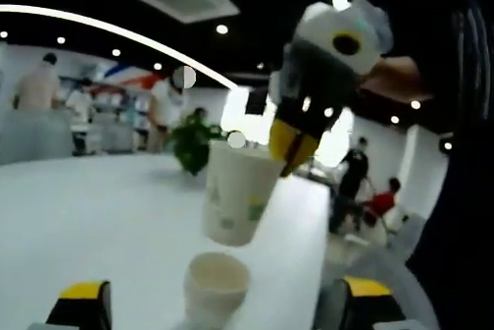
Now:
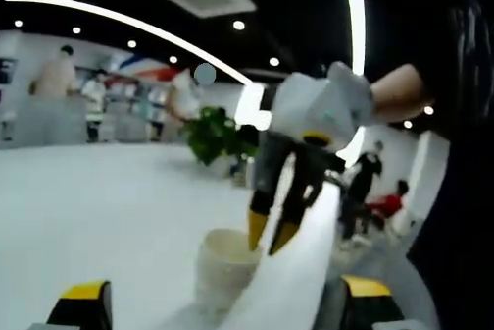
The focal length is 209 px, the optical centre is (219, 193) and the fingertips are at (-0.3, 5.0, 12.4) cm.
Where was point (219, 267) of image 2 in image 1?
[210, 290]
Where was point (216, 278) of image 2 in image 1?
[208, 298]
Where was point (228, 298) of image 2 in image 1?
[221, 318]
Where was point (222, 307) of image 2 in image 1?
[216, 327]
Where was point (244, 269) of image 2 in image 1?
[234, 290]
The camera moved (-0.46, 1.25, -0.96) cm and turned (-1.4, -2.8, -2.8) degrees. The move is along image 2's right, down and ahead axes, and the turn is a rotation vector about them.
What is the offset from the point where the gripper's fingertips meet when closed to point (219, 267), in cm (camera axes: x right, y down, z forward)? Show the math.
In image 1: (210, 290)
Lens distortion: too large to triangulate
Depth ≈ 20.3 cm
Right of the camera ≈ 0.0 cm
Down from the camera ≈ 7.5 cm
From the fingertips = (right, down, depth) − fingertips = (0.0, 7.5, 20.3) − (-0.3, 5.0, 12.4) = (0.3, 2.5, 7.9) cm
Between the fingers? no
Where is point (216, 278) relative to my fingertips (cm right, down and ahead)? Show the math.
In image 1: (208, 298)
Lens distortion: too large to triangulate
Depth ≈ 20.7 cm
Right of the camera ≈ -0.3 cm
Down from the camera ≈ 8.8 cm
From the fingertips = (right, down, depth) − fingertips = (-0.3, 8.8, 20.7) − (-0.3, 5.0, 12.4) = (0.0, 3.8, 8.3) cm
Between the fingers? no
